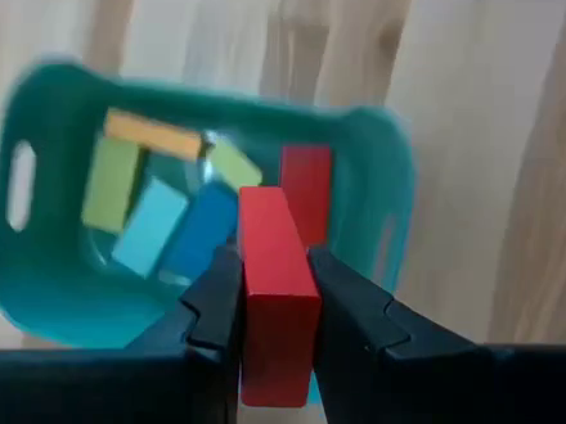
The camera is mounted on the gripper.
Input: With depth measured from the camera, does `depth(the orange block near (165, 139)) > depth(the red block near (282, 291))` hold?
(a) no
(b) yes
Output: (b)
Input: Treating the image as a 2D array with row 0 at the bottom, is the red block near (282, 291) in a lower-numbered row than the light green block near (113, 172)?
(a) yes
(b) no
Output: (a)
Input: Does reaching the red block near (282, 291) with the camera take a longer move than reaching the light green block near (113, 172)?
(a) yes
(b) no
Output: (b)
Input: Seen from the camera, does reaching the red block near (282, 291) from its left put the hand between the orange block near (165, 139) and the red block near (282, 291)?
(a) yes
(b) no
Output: (a)
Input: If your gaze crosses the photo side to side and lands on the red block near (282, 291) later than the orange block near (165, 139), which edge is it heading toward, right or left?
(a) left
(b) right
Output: (b)
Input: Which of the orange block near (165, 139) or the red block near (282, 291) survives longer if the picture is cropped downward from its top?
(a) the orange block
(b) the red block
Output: (b)
